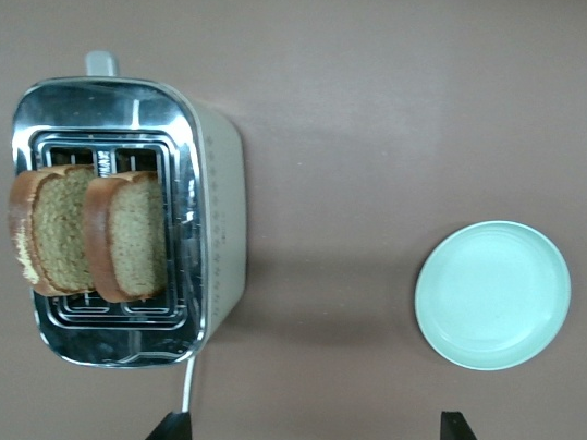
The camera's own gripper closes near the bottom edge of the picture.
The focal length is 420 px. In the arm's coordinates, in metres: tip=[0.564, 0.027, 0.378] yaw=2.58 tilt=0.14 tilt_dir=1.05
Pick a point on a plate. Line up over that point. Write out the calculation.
Plate: pixel (494, 283)
Where the gripper would land: (334, 242)
Error right in the image ≈ 0.208 m
Error up in the image ≈ -0.059 m
Image right, in the arm's axes = (cos(yaw), sin(yaw)) = (cos(2.58), sin(2.58)) = (-0.846, 0.533)
Image up, in the arm's axes = (-sin(yaw), cos(yaw)) = (-0.533, -0.846)
Move = error right × image right + error up × image up = 0.208 × (-0.846, 0.533) + (-0.059) × (-0.533, -0.846) = (-0.145, 0.161) m
Target = tip + move = (0.564, 0.027) + (-0.145, 0.161) = (0.419, 0.188) m
Distance to move = √((-0.145)² + 0.161²) = 0.217 m
Lined up already (within 0.02 m)? 0.217 ≥ 0.02, so no
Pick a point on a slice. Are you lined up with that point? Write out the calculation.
Slice: pixel (47, 196)
Where the gripper would land: (334, 242)
Error right in the image ≈ -0.213 m
Error up in the image ≈ 0.080 m
Image right, in the arm's axes = (cos(yaw), sin(yaw)) = (cos(2.58), sin(2.58)) = (-0.846, 0.533)
Image up, in the arm's axes = (-sin(yaw), cos(yaw)) = (-0.533, -0.846)
Move = error right × image right + error up × image up = -0.213 × (-0.846, 0.533) + 0.080 × (-0.533, -0.846) = (0.138, -0.181) m
Target = tip + move = (0.564, 0.027) + (0.138, -0.181) = (0.702, -0.154) m
Distance to move = √(0.138² + (-0.181)²) = 0.228 m
Lined up (within 0.02 m)? 0.228 ≥ 0.02, so no
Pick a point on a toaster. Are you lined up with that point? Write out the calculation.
Toaster: pixel (107, 120)
Where the gripper would land: (334, 242)
Error right in the image ≈ -0.173 m
Error up in the image ≈ 0.137 m
Image right, in the arm's axes = (cos(yaw), sin(yaw)) = (cos(2.58), sin(2.58)) = (-0.846, 0.533)
Image up, in the arm's axes = (-sin(yaw), cos(yaw)) = (-0.533, -0.846)
Move = error right × image right + error up × image up = -0.173 × (-0.846, 0.533) + 0.137 × (-0.533, -0.846) = (0.073, -0.208) m
Target = tip + move = (0.564, 0.027) + (0.073, -0.208) = (0.637, -0.181) m
Distance to move = √(0.073² + (-0.208)²) = 0.220 m
Lined up (within 0.02 m)? 0.220 ≥ 0.02, so no
